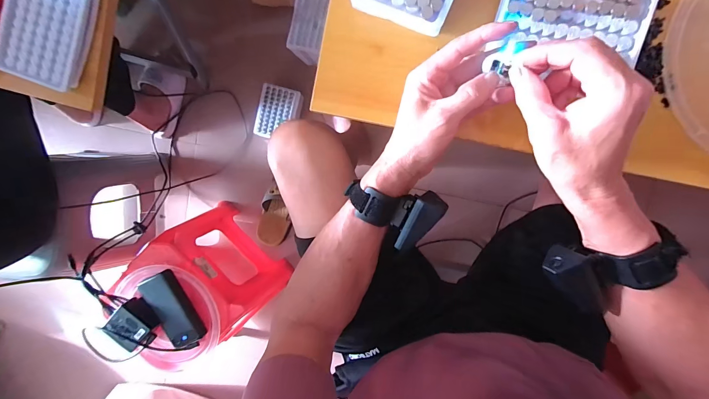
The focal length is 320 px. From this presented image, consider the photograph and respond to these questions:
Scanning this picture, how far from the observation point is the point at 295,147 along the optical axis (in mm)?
373

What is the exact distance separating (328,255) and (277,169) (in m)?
0.122

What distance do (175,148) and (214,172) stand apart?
117 mm

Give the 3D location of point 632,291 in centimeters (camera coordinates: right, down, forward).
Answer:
(24.7, 8.2, 28.4)

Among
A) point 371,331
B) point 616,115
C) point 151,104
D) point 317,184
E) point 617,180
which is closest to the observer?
point 616,115

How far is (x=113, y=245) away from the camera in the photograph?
0.702m

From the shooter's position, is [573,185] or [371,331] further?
[371,331]

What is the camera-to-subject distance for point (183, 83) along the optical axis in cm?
82.8

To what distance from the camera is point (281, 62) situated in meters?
0.809

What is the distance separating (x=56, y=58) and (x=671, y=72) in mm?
650

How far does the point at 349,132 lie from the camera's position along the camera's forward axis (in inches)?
28.94

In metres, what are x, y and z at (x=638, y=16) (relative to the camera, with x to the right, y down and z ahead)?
(0.261, -0.168, 0.293)

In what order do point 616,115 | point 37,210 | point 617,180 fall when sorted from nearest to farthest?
point 616,115 < point 617,180 < point 37,210

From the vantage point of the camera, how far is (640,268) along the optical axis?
0.860 feet

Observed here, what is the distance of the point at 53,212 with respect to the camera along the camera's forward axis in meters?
0.580

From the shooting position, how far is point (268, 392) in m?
0.276

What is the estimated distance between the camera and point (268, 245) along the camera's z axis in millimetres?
837

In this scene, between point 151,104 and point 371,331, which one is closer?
point 371,331

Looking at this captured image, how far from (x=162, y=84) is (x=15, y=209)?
0.434 m

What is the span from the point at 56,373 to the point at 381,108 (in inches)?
46.40

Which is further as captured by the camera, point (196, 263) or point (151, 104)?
point (151, 104)

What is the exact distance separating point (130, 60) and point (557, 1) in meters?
0.854

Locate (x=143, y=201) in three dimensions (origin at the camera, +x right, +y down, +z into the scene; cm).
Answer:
(-51.7, 0.5, 78.4)
